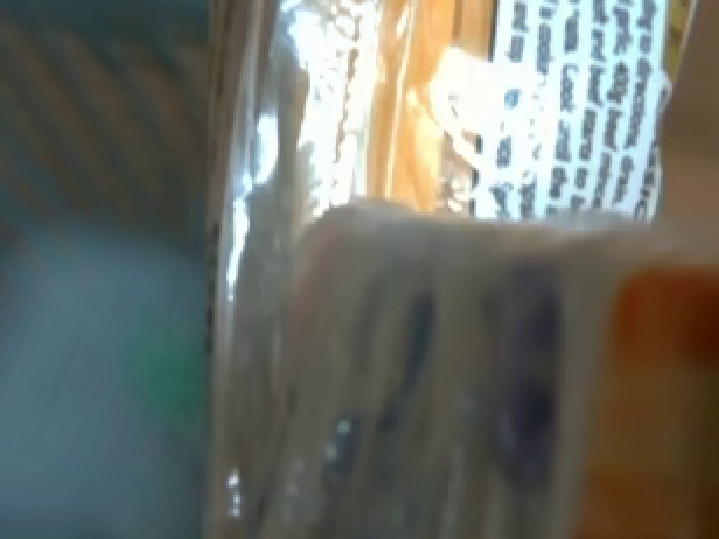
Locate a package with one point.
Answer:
(472, 442)

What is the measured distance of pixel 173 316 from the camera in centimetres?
54.3

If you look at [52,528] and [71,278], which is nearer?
[52,528]

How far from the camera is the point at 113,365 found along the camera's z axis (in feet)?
1.743

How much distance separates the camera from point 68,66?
0.440m

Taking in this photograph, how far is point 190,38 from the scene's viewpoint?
39.2 cm

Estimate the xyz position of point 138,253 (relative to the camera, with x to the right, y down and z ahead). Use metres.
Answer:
(-0.157, -0.011, 0.570)

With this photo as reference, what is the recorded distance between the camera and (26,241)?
57.7cm

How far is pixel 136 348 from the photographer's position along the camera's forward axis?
0.535 metres

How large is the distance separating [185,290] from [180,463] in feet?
0.401

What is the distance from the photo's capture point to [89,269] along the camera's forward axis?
1.865 feet

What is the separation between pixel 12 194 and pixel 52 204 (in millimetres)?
32

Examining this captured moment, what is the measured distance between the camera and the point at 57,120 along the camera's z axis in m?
0.490

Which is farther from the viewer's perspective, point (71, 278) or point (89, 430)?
point (71, 278)

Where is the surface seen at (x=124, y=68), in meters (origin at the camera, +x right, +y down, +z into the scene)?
(-0.125, -0.108, 0.429)

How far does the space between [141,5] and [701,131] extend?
0.437 m

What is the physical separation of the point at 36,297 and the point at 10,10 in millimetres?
221

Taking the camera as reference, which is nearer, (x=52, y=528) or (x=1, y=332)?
(x=52, y=528)
